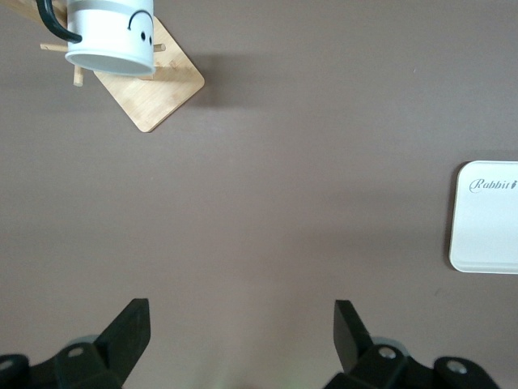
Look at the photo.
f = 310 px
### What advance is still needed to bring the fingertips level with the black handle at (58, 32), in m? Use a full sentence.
Projected onto the approach axis, the distance from the fingertips to the black handle at (58, 32) comes to 0.153 m.

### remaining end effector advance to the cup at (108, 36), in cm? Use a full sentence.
Ignoring sideways offset, the cup at (108, 36) is ahead of the fingertips along the tool axis by 17.0 cm.

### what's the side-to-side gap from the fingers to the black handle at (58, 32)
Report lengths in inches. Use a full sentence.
To line the gripper up with the black handle at (58, 32), it needs to move 7.3 in to the left.

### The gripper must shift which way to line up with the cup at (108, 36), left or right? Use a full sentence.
The lateral correction needed for the cup at (108, 36) is to the left.

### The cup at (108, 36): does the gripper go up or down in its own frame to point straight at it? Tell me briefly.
Shift up.

